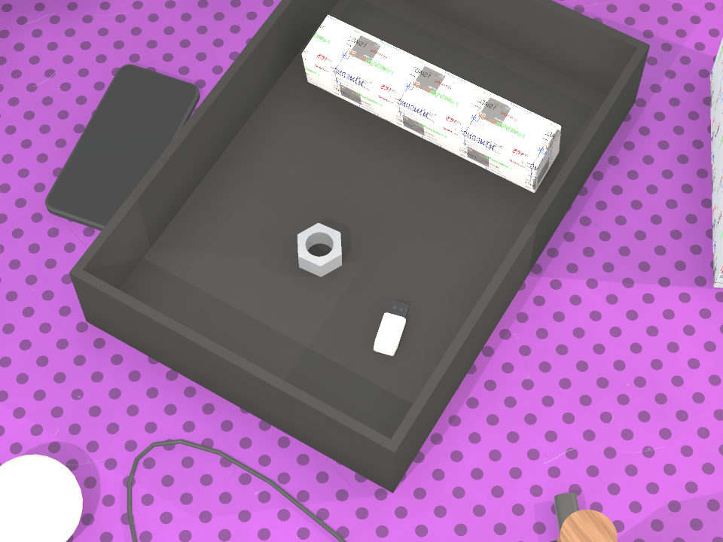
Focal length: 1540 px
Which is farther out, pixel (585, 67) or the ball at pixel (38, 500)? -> pixel (585, 67)
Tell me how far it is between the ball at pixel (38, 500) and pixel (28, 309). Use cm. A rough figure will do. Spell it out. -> nineteen centimetres
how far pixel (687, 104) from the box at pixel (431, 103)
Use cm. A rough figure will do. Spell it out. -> twenty-one centimetres
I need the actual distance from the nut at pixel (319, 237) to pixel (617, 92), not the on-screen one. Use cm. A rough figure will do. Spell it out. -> twenty-four centimetres
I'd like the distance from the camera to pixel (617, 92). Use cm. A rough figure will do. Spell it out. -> one hundred thirteen centimetres
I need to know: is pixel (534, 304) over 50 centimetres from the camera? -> yep
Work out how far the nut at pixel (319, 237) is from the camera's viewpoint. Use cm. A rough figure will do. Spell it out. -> one hundred fifteen centimetres
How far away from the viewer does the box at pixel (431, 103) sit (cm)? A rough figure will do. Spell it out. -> one hundred sixteen centimetres
